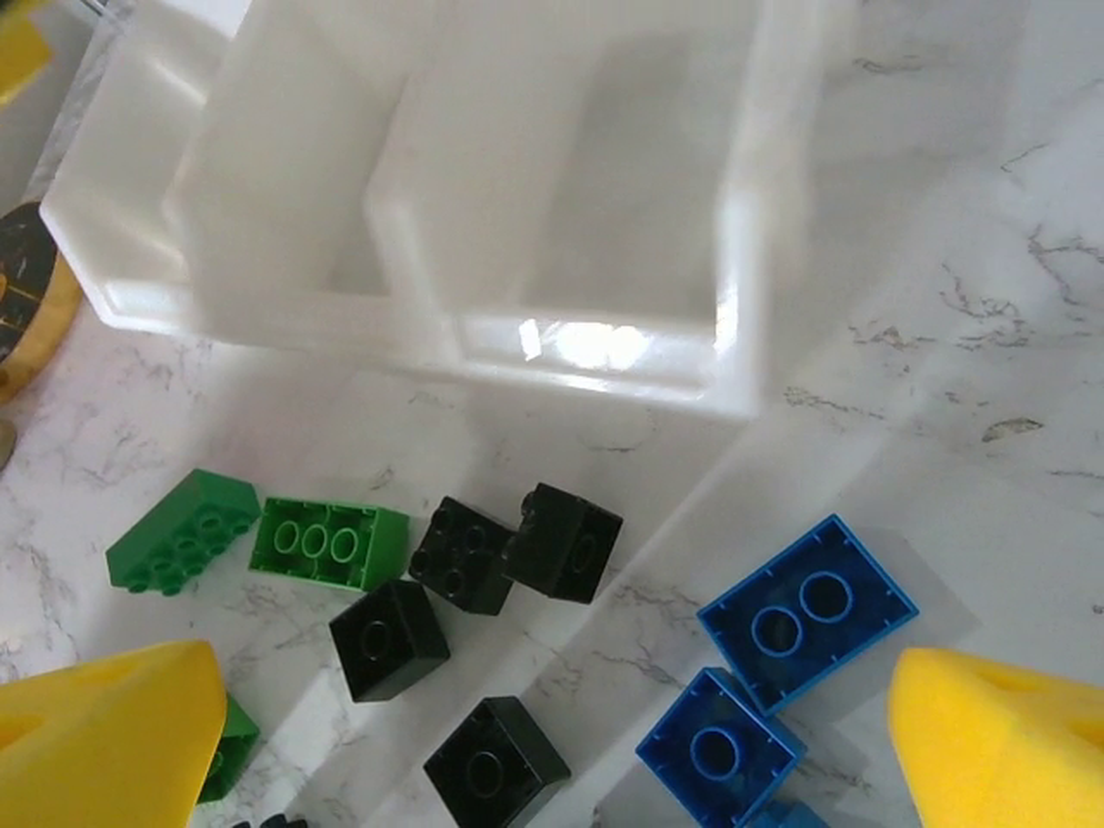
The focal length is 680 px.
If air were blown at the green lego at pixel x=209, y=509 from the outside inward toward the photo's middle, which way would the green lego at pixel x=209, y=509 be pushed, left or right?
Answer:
right
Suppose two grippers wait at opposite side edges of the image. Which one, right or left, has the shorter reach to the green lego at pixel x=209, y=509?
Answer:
left
